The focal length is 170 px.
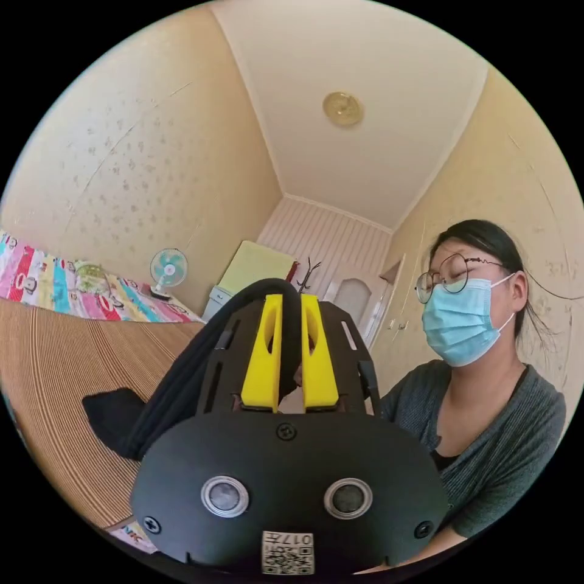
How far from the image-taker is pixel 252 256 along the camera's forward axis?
7.995ft

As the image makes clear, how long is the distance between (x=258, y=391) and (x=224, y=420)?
0.02 meters

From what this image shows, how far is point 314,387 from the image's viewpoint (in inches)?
2.58

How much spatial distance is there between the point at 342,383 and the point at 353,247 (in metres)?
2.82

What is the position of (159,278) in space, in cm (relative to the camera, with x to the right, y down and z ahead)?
(-123.5, -17.4, 126.9)

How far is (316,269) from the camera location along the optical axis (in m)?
2.56

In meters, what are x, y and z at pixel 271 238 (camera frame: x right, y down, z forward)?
(-0.396, -1.000, 2.751)

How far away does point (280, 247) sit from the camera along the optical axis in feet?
8.82

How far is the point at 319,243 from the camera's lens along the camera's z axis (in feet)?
8.68

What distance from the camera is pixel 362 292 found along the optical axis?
8.124 feet

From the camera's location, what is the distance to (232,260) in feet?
8.00

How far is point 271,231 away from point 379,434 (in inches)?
118.30

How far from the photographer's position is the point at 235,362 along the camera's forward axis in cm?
7.3

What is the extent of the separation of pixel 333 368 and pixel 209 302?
247.9 centimetres

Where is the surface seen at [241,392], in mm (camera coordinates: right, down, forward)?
(-22, 38, 62)

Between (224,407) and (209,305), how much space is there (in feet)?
8.08

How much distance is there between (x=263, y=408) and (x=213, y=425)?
2.1 centimetres

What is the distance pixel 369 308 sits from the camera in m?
2.42
